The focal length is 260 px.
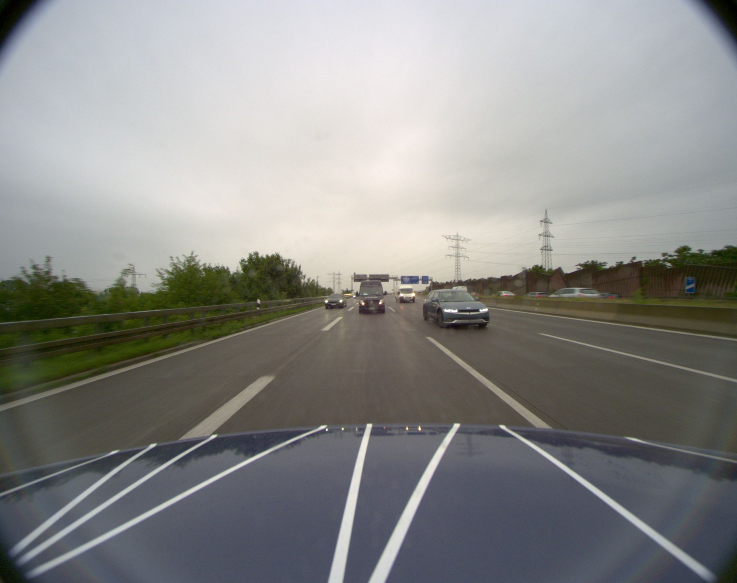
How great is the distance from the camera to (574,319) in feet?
42.7

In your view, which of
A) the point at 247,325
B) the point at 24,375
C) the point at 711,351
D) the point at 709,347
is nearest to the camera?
the point at 24,375

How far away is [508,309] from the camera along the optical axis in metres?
19.6

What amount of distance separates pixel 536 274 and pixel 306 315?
57.4 metres

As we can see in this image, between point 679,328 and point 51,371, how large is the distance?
17.4 meters

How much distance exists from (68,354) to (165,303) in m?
13.0

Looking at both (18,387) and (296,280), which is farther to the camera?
(296,280)

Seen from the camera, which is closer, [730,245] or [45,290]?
[45,290]

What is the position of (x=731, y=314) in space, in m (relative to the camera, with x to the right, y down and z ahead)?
(10.61, 0.59, 7.59)

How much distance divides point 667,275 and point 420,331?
3466 cm

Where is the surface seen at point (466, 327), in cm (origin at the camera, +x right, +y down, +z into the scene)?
(421, 144, 1127)

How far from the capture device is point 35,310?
13088mm

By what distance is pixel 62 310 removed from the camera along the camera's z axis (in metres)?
13.1

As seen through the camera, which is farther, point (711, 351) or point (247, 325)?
point (247, 325)

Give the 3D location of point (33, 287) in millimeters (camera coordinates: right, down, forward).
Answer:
(-15844, -342, 12170)

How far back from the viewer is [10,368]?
14.7ft

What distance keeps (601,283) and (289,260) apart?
43703 millimetres

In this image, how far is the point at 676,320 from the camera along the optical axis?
893cm

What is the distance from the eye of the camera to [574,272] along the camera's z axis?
40.6 m

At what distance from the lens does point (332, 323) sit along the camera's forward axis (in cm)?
1422

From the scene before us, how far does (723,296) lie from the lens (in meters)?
23.1

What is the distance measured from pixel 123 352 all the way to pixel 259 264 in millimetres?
27446

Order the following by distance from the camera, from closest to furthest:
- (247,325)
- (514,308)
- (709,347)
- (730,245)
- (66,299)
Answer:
(709,347) < (247,325) < (66,299) < (514,308) < (730,245)
